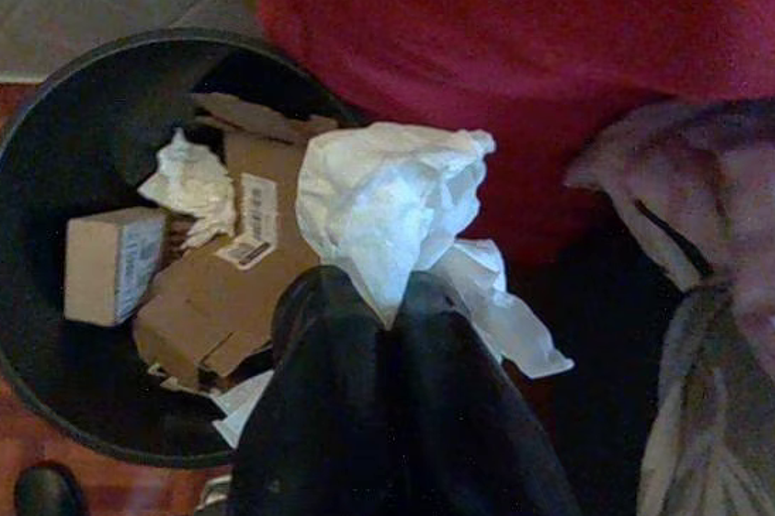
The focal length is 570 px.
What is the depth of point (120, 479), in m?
0.64
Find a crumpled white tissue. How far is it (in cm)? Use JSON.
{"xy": [388, 200], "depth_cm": 8.0}
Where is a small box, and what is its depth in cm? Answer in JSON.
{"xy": [111, 265], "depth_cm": 46.1}
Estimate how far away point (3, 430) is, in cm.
64.3
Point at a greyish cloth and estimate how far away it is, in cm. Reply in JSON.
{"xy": [714, 347], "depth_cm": 35.2}
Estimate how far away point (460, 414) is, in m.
0.06
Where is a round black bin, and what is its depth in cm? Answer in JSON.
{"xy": [7, 192], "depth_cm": 39.5}
